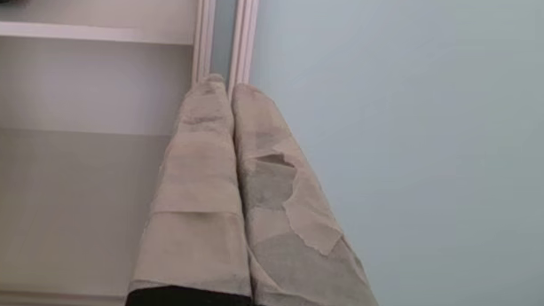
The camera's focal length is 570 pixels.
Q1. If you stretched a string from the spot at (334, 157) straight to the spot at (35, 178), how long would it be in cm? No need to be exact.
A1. 65 centimetres

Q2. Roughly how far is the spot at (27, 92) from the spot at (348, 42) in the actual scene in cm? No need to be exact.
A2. 80 centimetres

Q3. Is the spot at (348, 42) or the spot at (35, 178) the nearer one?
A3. the spot at (348, 42)

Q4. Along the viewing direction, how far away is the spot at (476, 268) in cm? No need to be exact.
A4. 82 centimetres

